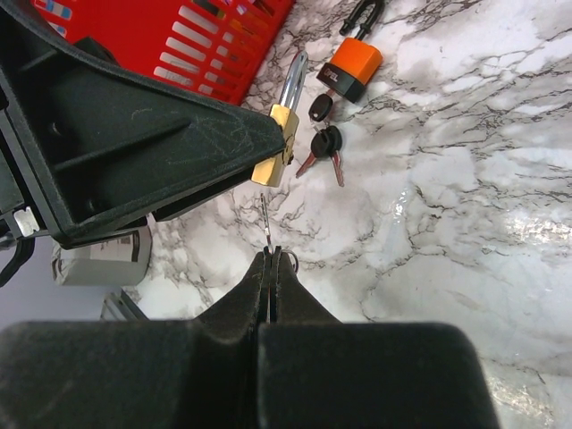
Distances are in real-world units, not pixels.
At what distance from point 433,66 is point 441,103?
3.0cm

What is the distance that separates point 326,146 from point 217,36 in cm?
16.9

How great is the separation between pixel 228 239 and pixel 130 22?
0.227 meters

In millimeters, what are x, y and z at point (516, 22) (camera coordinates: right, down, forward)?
(138, -117, 210)

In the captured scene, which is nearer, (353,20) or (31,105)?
(31,105)

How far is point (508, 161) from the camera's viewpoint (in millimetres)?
201

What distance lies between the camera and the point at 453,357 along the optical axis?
32mm

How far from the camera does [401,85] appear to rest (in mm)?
262

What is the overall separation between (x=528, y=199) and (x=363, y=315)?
0.422 feet

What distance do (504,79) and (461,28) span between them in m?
0.053

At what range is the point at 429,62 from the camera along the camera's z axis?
24.9 cm

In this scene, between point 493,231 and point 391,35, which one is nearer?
point 493,231

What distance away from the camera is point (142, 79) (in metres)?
0.125

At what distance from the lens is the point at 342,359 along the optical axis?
0.032 meters

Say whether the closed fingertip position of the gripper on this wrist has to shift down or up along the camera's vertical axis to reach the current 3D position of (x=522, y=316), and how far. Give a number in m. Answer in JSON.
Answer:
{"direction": "down", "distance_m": 0.034}

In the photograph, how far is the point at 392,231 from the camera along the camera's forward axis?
0.248 m

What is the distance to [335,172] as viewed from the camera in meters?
0.294

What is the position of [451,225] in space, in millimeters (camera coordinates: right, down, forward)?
(102, 6, 219)

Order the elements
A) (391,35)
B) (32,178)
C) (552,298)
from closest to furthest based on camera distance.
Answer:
(32,178)
(552,298)
(391,35)

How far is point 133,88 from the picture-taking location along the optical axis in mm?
128

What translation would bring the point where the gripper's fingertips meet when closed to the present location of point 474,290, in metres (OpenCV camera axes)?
(0.114, 0.024, 0.054)

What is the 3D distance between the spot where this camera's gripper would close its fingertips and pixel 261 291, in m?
0.048

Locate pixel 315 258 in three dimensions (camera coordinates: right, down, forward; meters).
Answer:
(0.023, 0.036, 0.297)

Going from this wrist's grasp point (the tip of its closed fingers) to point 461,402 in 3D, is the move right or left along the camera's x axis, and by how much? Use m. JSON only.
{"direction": "right", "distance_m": 0.021}

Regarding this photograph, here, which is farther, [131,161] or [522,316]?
[522,316]

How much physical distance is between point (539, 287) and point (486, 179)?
0.066 metres

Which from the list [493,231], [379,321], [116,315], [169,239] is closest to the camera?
[493,231]
